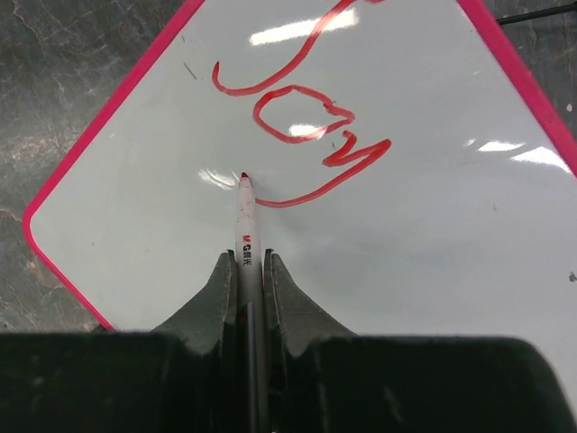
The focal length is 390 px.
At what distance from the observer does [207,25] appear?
0.530ft

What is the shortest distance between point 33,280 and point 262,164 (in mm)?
212

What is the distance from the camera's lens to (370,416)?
3.2 centimetres

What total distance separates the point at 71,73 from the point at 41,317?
0.603ft

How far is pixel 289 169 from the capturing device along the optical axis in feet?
0.589

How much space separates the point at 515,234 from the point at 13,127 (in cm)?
32.0

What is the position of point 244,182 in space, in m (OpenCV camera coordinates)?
(-0.021, -0.016, 0.180)

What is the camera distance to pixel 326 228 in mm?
187

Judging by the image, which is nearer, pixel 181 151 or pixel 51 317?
pixel 181 151

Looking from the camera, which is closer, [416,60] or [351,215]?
[416,60]

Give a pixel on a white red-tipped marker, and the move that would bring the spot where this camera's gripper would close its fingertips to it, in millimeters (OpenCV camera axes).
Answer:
(245, 216), offset (-5, -17, 11)

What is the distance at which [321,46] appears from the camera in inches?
6.07

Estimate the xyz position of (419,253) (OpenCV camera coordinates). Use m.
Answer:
(0.059, 0.017, 0.180)

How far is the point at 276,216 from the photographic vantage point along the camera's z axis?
0.192 meters

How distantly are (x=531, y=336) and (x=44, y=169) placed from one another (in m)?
0.317

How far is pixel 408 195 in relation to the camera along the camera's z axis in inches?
6.71

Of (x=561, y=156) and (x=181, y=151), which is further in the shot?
(x=181, y=151)

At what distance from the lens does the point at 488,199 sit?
163 millimetres
